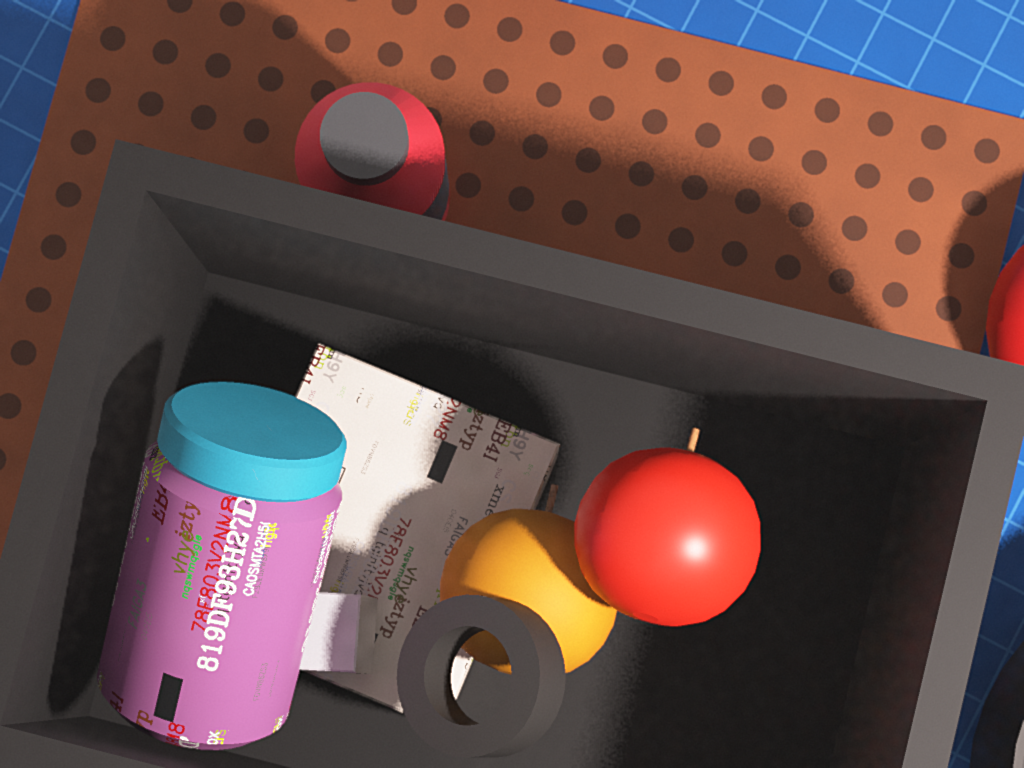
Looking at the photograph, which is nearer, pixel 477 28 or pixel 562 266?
pixel 562 266

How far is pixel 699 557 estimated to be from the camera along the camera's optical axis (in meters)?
0.81

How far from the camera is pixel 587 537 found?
0.82 meters

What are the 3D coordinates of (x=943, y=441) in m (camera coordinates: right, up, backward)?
(0.147, -0.020, -0.868)

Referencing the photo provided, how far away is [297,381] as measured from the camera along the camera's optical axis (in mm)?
965

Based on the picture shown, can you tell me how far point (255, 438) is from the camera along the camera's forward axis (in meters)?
0.80

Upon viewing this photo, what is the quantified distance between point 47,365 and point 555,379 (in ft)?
0.64

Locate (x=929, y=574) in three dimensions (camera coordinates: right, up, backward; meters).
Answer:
(0.136, -0.062, -0.826)

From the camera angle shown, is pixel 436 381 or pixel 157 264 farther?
pixel 436 381

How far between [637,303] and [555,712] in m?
0.14

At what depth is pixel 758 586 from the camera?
95.6cm

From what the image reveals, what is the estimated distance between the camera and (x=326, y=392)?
0.90m

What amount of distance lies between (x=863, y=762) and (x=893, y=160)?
0.24 metres

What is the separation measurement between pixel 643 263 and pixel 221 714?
0.854ft

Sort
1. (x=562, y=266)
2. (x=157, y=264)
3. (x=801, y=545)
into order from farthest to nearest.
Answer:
(x=801, y=545)
(x=157, y=264)
(x=562, y=266)

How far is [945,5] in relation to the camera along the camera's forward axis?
38.85 inches

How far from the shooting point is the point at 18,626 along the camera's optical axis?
2.587 feet
